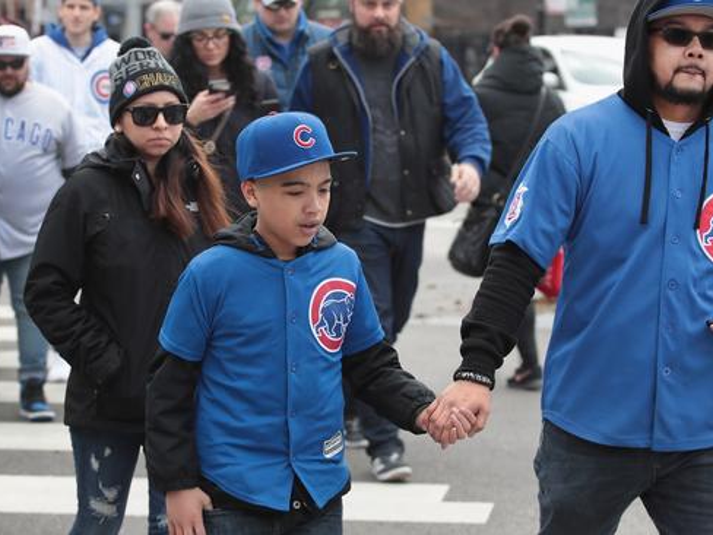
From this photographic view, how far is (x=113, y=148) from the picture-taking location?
5.10 metres

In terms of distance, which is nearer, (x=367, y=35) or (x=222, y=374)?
(x=222, y=374)

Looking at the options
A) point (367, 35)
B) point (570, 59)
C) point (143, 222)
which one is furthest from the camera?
point (570, 59)

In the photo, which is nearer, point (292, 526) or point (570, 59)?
point (292, 526)

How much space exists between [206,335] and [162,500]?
1.02 metres

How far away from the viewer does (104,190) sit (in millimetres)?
4981

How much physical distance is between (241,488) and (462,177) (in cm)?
343

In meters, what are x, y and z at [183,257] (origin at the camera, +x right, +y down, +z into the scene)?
(-0.50, -0.03, 5.03)

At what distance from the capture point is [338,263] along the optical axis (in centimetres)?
420

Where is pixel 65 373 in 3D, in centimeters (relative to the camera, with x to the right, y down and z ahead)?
(-160, 58, 959)

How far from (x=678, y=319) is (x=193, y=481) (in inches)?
46.9

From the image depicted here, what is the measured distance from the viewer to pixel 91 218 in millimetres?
4942

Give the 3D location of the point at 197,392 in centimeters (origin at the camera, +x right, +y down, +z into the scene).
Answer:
(-37, 29, 413)

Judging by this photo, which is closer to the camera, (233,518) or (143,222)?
(233,518)

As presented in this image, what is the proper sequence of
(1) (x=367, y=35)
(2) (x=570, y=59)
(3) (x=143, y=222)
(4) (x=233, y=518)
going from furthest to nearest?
(2) (x=570, y=59) > (1) (x=367, y=35) > (3) (x=143, y=222) > (4) (x=233, y=518)

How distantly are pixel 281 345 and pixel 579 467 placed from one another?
2.53 ft

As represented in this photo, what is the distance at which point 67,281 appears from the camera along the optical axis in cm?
493

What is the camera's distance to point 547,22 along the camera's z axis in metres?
38.4

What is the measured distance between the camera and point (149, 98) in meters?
5.08

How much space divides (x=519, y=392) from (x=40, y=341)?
8.20 ft

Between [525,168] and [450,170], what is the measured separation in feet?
10.9

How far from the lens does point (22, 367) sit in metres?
8.42

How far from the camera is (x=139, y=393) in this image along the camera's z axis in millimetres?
4873
